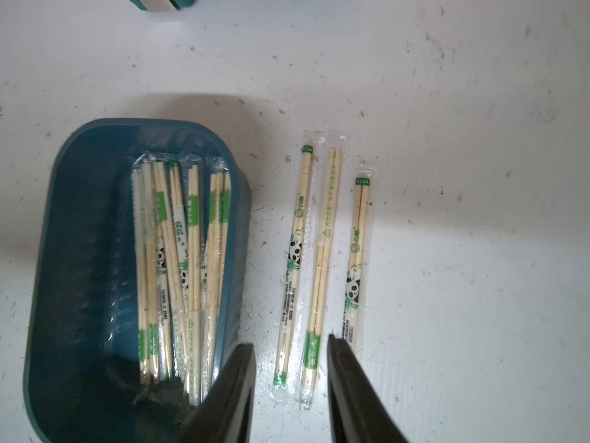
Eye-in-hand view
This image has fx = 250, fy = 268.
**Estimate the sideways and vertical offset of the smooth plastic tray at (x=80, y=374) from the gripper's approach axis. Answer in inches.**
7.7 in left; 5.5 in down

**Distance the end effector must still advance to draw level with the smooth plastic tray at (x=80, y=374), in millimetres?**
83 mm

